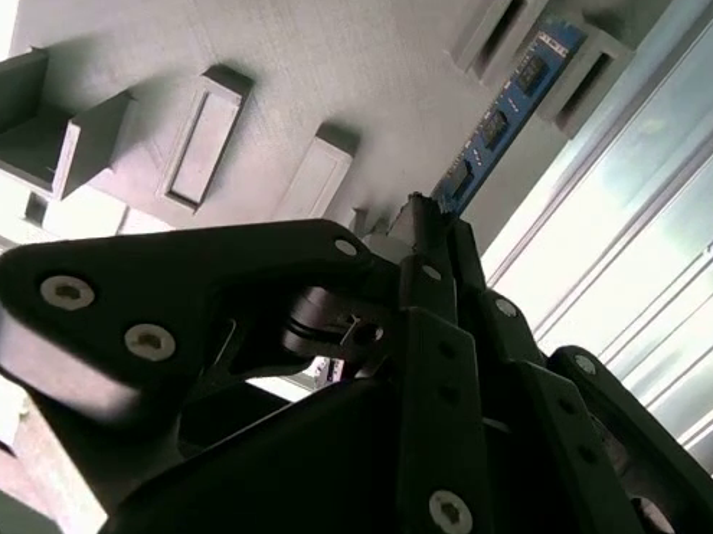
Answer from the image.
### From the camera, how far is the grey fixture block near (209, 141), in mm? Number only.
229

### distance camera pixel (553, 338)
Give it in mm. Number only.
282

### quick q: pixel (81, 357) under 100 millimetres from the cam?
Yes

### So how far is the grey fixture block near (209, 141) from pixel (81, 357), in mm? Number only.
171

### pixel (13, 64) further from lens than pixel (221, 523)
Yes

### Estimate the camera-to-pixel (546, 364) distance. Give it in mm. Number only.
120

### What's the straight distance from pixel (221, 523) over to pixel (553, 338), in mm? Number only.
248

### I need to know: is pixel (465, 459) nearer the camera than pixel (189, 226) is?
Yes

